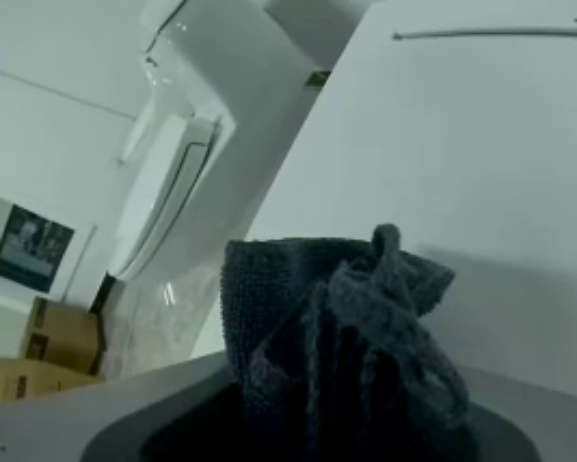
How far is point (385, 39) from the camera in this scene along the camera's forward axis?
19.4cm

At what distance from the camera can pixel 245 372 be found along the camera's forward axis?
0.266 ft

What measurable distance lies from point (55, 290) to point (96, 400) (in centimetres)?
313.7

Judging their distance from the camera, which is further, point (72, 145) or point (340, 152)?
point (72, 145)

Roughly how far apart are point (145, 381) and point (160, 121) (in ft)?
5.423

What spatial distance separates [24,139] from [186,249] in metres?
2.128

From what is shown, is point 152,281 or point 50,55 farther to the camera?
point 50,55

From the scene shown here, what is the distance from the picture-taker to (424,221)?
136 millimetres

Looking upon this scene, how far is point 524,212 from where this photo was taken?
10.2 cm

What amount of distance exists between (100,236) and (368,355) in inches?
110.11

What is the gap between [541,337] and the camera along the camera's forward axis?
0.284ft

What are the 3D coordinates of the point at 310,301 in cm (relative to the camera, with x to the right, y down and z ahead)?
(0.5, 1.7, 8.0)

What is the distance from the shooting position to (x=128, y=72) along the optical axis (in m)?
1.991

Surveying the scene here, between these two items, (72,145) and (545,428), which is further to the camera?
(72,145)

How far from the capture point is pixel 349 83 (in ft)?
0.692

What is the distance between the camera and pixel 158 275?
76.8 cm

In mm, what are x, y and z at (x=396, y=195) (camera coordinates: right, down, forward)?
(53, -17, 153)

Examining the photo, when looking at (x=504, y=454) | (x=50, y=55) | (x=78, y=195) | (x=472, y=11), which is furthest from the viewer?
(x=78, y=195)

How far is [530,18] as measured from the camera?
0.364 ft

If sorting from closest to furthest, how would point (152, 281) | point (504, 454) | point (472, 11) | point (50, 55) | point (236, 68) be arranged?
point (504, 454)
point (472, 11)
point (236, 68)
point (152, 281)
point (50, 55)

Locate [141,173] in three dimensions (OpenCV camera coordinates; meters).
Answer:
(-0.417, -0.154, 0.873)

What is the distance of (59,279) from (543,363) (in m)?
3.124

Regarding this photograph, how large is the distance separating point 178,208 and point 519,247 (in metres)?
0.661
